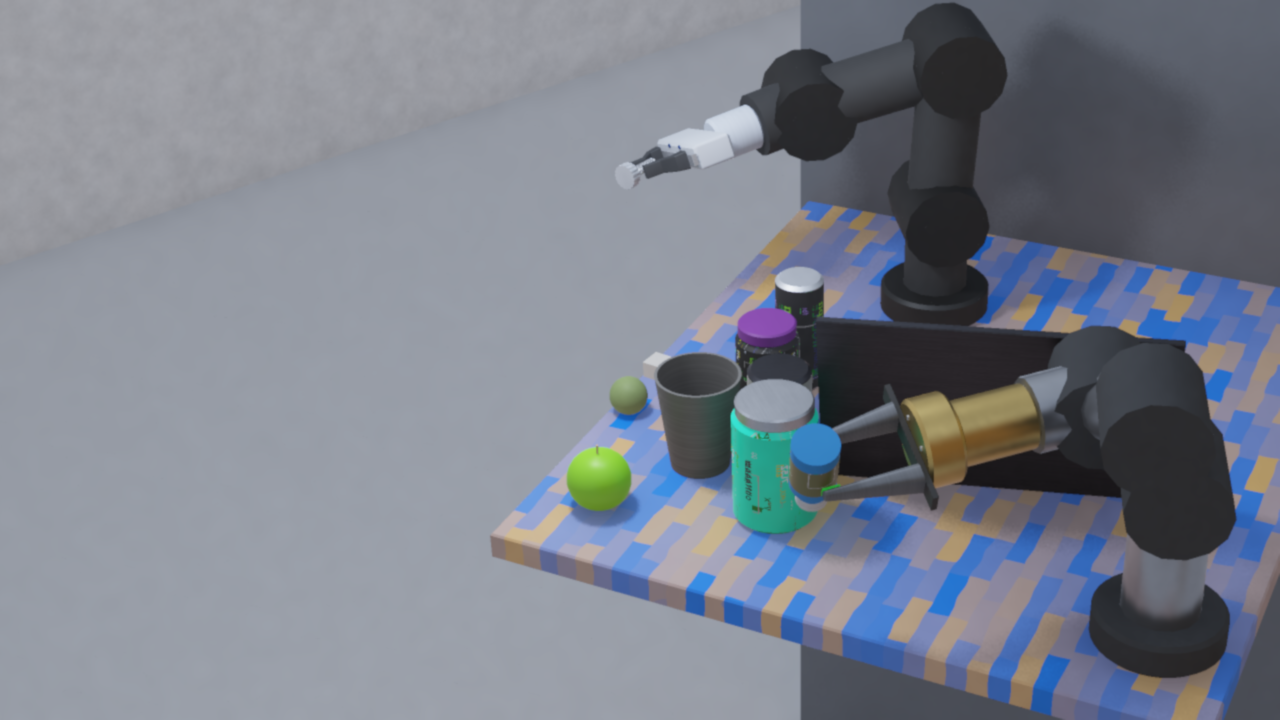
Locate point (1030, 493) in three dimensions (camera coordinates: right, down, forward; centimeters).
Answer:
(39.6, 13.5, 199.9)

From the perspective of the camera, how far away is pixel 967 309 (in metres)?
2.27

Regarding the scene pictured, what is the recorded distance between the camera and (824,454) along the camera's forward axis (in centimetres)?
171.8

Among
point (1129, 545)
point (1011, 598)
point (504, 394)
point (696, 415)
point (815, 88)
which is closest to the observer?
point (1129, 545)

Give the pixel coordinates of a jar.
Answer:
[768, 454]

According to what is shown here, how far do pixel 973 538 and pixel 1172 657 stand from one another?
0.866 feet

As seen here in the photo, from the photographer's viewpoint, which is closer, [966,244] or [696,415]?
[696,415]

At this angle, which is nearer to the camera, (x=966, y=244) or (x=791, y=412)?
(x=791, y=412)

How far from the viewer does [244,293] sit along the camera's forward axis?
4.36m

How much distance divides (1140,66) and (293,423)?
2.09 metres

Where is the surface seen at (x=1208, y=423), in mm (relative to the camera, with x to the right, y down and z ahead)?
(470, 52, 1627)

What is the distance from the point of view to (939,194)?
86.59 inches

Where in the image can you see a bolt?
(630, 174)

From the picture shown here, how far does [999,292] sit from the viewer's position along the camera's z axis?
2358 millimetres

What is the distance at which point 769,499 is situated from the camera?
75.94 inches

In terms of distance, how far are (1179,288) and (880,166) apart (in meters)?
0.41

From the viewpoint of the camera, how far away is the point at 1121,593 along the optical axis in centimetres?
177.5

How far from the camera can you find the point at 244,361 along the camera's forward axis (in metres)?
4.10

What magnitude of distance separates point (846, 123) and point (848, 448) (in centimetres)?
41.5
